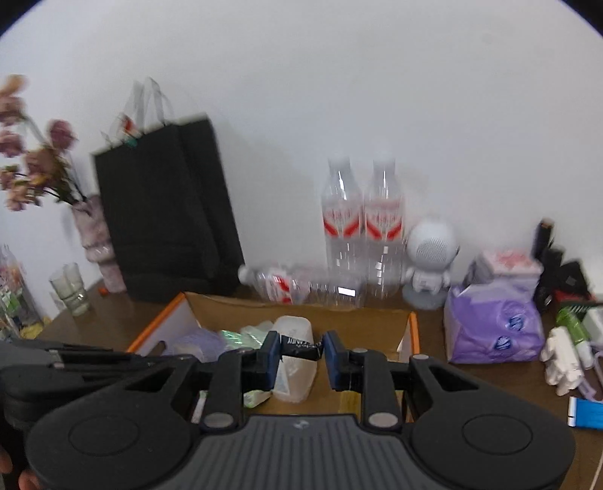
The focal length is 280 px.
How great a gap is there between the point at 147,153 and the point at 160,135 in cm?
4.3

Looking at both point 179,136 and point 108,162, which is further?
point 108,162

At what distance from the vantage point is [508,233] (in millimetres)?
385

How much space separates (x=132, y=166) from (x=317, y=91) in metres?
0.324

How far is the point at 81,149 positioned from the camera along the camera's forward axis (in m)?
0.516

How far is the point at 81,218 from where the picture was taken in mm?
460

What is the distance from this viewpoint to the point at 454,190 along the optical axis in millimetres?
383

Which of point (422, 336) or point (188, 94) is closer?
point (422, 336)

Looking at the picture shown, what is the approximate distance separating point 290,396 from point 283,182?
0.332 m

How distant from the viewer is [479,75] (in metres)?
0.275

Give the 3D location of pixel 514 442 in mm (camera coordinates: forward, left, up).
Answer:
(39, -46, -37)

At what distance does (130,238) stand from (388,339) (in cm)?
47.5

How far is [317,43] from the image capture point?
1.042 feet

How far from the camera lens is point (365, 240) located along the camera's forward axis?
41.3 cm

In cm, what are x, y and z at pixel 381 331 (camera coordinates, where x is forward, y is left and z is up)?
(33.3, -9.8, -7.4)

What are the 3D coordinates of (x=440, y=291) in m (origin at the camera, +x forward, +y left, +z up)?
(0.425, -0.229, -0.032)

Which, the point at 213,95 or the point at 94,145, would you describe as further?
the point at 94,145

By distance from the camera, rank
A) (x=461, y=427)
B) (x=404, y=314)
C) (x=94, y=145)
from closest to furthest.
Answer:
1. (x=461, y=427)
2. (x=404, y=314)
3. (x=94, y=145)

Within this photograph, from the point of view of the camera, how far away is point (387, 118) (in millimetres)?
358

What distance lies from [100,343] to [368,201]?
0.531m

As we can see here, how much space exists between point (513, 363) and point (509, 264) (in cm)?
15.2

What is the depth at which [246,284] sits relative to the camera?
49.5 centimetres

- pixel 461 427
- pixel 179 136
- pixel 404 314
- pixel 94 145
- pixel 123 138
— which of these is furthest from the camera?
pixel 94 145
